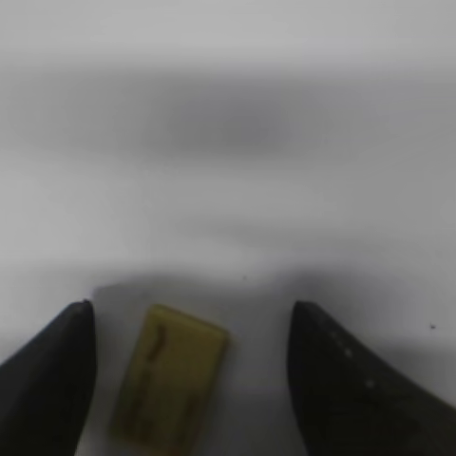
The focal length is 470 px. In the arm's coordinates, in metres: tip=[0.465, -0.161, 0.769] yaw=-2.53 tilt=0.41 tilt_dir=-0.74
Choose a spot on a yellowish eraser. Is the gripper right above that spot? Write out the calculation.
Yellowish eraser: at (169, 388)
Going straight down, the gripper lands at: (189, 332)
Offset right in the image: about -0.004 m
Offset up in the image: about -0.013 m
Image right, in the arm's axes = (cos(yaw), sin(yaw)) = (cos(-2.53), sin(-2.53)) = (-0.819, -0.574)
Image up, in the arm's axes = (-sin(yaw), cos(yaw)) = (0.574, -0.819)
Move = offset right * image right + offset up * image up = -0.004 * (-0.819, -0.574) + (-0.013) * (0.574, -0.819) = (-0.004, 0.013) m
New position = tip + move = (0.465, -0.161) + (-0.004, 0.013) = (0.461, -0.148) m
Length of the move = sqrt((-0.004)^2 + 0.013^2) = 0.014 m
Lined up (within 0.02 m)? 0.014 < 0.02, so yes
